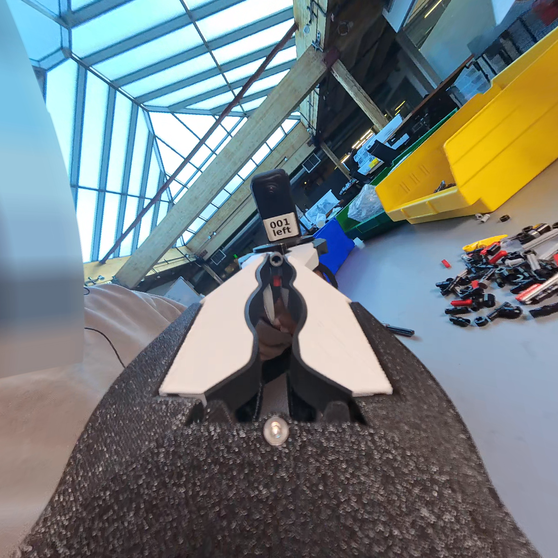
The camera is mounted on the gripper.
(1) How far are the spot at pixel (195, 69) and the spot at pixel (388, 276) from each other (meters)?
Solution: ~6.46 m.
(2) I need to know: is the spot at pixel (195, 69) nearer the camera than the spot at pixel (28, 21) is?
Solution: Nope.
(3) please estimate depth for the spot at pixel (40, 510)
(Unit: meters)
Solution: ~0.16 m.
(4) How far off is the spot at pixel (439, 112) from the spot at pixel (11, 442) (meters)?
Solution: ~4.74 m.
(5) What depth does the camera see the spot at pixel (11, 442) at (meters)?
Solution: ~0.18 m.
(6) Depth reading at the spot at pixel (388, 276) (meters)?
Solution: ~0.35 m.
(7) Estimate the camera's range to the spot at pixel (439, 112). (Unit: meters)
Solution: ~3.34 m.
